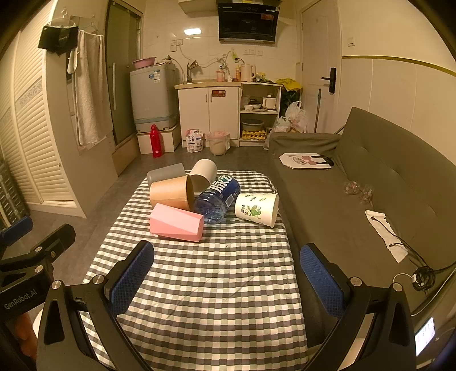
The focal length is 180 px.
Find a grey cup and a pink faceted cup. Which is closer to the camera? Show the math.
Grey cup: pixel (165, 170), depth ≈ 44.0 cm
Pink faceted cup: pixel (177, 222), depth ≈ 30.9 cm
Comparison: 30.9 < 44.0
Closer: pink faceted cup
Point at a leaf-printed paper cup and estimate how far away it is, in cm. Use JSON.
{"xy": [256, 209], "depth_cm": 34.0}
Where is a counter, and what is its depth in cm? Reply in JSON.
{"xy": [199, 285], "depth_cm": 25.4}
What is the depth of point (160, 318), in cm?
20.0
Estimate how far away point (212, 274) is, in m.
0.27
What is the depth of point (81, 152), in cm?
96.9
